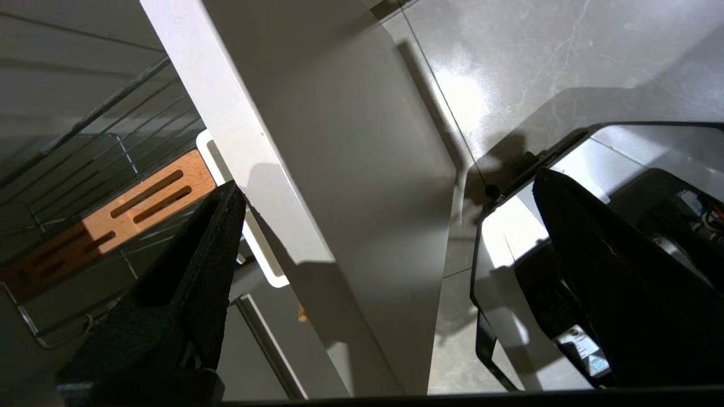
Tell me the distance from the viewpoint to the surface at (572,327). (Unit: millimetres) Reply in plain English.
Measured from the camera, the surface at (572,327) is 646 mm away.
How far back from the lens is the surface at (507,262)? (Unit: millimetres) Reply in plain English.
From where the picture was taken, the surface at (507,262) is about 617 mm away.
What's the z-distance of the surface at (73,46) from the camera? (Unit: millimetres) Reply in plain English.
The surface at (73,46) appears at a camera distance of 415 mm.
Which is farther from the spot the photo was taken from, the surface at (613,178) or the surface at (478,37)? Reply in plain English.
Of the surface at (613,178) and the surface at (478,37), the one sitting further away is the surface at (478,37).
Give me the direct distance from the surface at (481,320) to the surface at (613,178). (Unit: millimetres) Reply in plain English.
As the crow flies, the surface at (481,320) to the surface at (613,178) is 326 mm.
